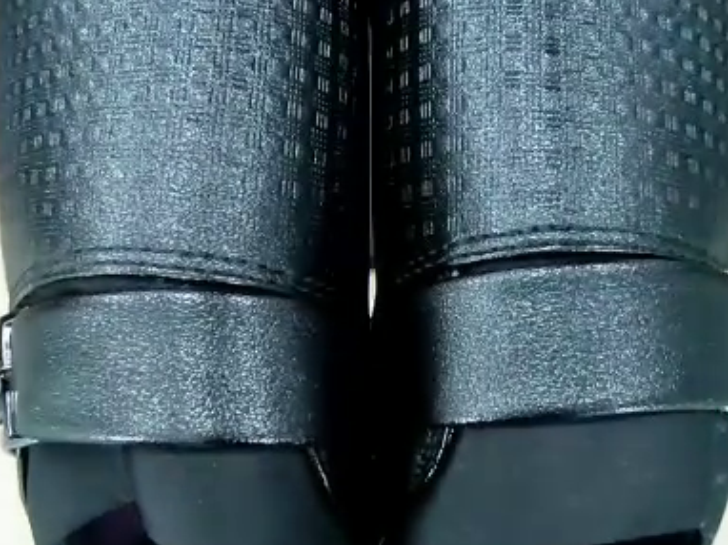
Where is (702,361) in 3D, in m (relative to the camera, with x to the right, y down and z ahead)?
(0.050, 0.013, 0.093)

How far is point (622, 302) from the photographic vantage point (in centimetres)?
9.1

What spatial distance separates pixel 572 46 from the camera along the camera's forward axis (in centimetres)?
9.1

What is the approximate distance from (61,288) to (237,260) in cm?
2.7

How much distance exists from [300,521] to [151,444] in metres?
0.02

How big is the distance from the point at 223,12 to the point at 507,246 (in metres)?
0.05

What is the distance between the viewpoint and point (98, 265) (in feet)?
0.31

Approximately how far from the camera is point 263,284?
0.314 feet

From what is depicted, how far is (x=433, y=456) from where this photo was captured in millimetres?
98

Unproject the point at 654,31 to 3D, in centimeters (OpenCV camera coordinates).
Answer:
(4.3, -3.5, 9.2)

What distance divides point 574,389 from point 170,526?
6.0 cm

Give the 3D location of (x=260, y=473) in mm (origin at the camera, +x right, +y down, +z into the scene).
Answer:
(-15, 28, 93)

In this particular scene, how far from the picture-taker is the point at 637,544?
0.305ft

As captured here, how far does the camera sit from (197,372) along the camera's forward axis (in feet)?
0.30

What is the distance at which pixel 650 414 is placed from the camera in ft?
0.30

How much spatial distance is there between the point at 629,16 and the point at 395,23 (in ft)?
0.12

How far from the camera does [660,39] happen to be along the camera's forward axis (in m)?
0.09
